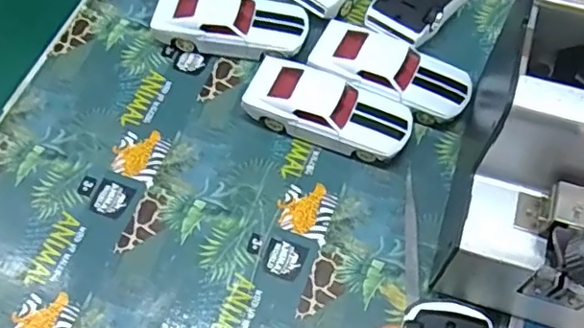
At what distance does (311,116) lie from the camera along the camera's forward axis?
43.8 cm

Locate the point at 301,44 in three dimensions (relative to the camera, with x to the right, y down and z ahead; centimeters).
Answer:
(0.8, -10.0, 48.8)

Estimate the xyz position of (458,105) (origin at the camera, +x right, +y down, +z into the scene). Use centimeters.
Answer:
(13.1, -4.6, 45.4)

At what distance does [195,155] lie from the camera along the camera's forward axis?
17.83 inches

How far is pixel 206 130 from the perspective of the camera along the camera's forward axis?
1.526ft

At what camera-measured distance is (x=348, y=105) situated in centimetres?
44.5

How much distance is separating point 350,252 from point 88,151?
221 mm

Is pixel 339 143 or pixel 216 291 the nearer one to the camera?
pixel 216 291

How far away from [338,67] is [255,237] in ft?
0.496

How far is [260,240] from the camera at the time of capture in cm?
41.7

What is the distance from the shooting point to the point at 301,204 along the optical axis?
0.432 meters

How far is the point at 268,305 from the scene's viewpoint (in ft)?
1.288

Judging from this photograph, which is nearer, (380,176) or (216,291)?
(216,291)

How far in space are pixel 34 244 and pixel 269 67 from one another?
222 mm

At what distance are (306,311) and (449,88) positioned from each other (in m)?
0.211

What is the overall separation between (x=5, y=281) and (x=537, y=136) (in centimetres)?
37.1

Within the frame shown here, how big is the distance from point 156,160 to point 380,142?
17.6cm

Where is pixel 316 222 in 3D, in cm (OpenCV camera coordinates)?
(1.8, 4.4, 42.4)

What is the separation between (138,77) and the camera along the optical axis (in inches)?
19.40

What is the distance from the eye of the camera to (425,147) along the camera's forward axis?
458mm

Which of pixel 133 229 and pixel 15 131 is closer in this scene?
pixel 133 229
